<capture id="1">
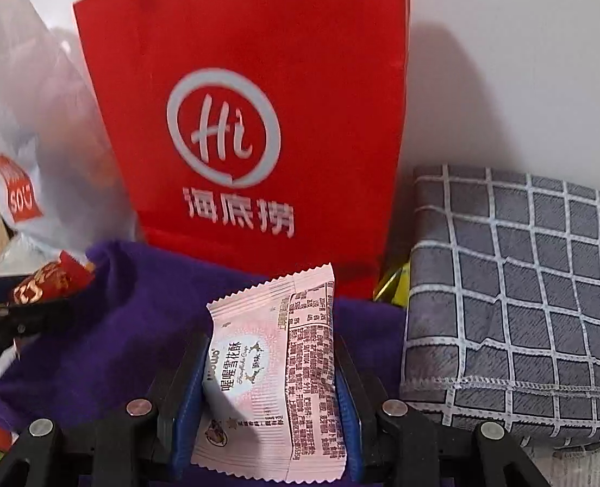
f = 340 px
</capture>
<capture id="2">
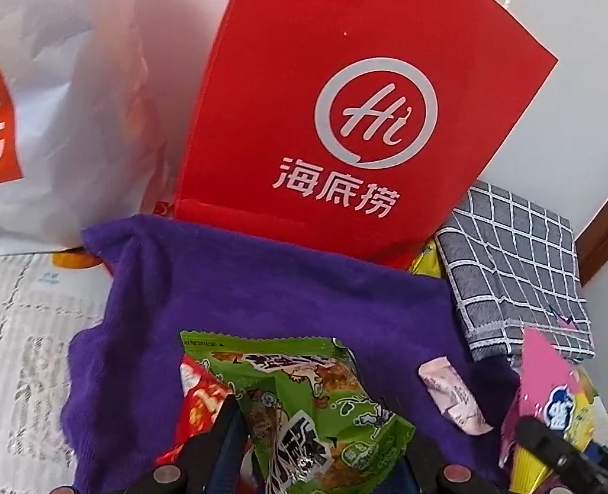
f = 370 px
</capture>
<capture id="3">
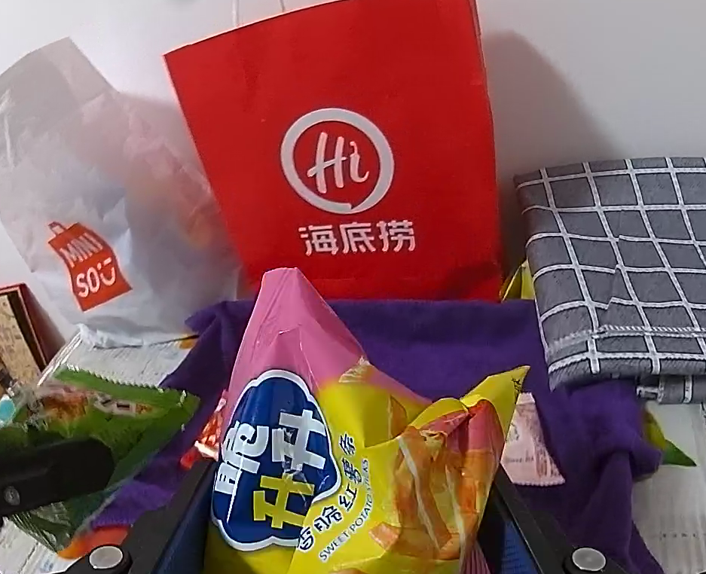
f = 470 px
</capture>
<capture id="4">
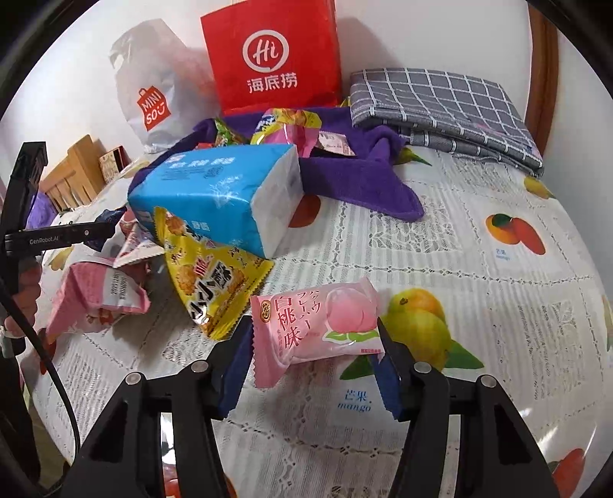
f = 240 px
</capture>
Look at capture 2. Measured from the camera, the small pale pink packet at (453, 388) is 9.9 inches away.
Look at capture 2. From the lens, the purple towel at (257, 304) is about 10.6 inches away.
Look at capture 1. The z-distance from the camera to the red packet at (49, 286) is 6.1 inches.
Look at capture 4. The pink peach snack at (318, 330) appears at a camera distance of 3.8 inches.
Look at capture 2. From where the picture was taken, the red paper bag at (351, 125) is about 9.2 inches away.
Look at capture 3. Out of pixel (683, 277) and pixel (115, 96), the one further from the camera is pixel (115, 96).
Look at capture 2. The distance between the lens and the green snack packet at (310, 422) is 3.3 inches.
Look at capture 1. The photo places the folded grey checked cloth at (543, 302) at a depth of 8.1 inches.
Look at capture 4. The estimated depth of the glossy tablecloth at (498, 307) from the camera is 5.0 inches.
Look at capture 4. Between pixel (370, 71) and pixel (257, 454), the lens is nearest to pixel (257, 454).
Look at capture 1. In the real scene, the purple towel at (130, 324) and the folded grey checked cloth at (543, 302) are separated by 13.7 inches, point to point.
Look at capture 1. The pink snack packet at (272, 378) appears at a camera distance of 3.6 inches.
